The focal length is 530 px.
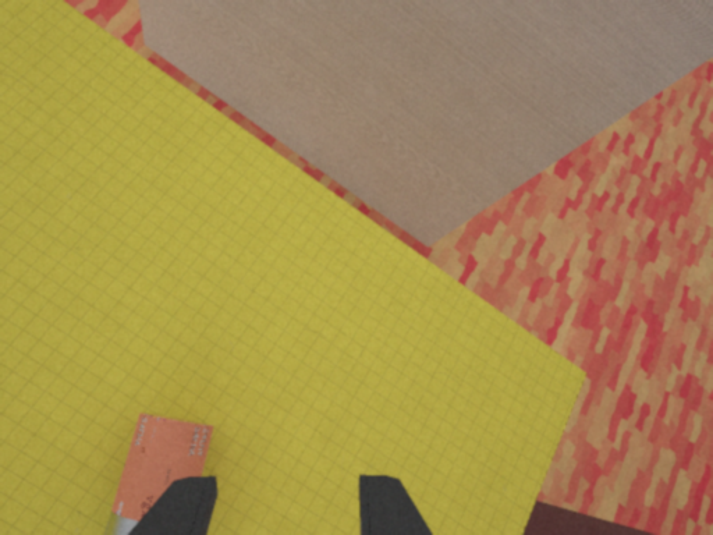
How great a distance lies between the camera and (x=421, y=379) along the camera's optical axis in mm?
294

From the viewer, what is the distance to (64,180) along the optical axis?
0.265m

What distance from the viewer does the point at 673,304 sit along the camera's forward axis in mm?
1176

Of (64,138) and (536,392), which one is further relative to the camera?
(536,392)

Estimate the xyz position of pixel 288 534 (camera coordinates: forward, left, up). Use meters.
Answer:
(0.256, 0.033, -0.130)

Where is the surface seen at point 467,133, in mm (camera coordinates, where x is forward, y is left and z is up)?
(708, -149, 181)

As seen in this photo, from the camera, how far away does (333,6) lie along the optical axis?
648 mm

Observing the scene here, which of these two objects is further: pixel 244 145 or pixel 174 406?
pixel 244 145

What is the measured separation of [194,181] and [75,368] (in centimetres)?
11.0

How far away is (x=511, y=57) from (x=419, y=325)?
40.1cm

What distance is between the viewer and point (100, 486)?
0.781 feet

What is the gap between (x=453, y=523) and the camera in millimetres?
280

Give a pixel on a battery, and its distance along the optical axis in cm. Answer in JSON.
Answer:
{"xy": [156, 466], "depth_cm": 21.7}

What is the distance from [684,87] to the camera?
4.466 ft

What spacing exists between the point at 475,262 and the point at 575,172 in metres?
0.355

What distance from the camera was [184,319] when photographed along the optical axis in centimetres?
26.6

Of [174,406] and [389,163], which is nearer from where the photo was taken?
[174,406]

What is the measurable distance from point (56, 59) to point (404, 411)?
0.265 metres
